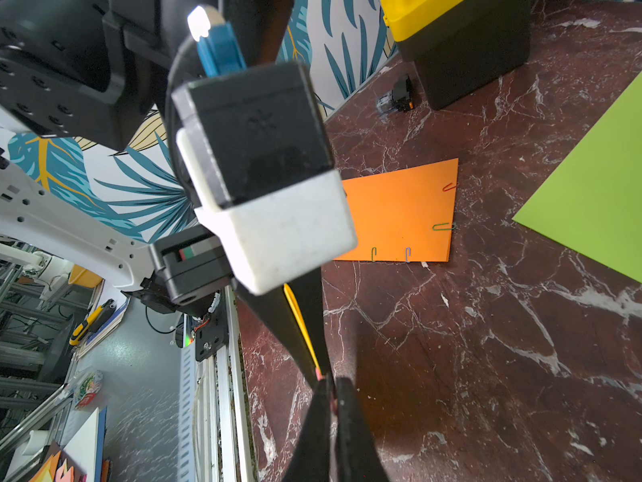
> After turning the image a quarter turn clockwise, would the orange document near (400,203) sit above or below the lime green document near (628,203)?
above
> If I tell someone to run a cable straight from the camera to one object, which needs less cable, the orange document near (400,203) or the lime green document near (628,203)?
the lime green document
> Should a rope on the lime green document near (628,203) be pulled leftwards to centre it in the frame?
yes
> I want to add a text label beside the orange document near (400,203) on its side facing the gripper. Should it go to the left or right of the orange document near (400,203)?
left
